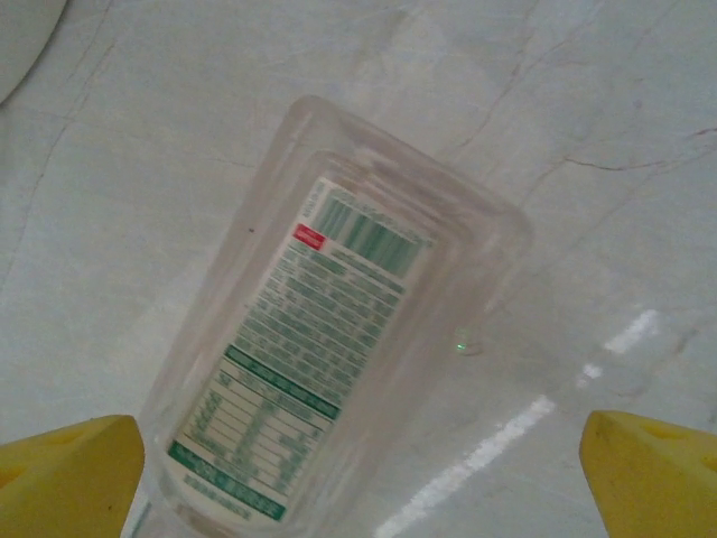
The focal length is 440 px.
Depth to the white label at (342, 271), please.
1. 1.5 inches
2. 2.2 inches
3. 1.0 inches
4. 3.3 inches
4
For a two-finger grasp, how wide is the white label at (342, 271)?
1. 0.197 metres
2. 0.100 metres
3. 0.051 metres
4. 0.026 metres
4
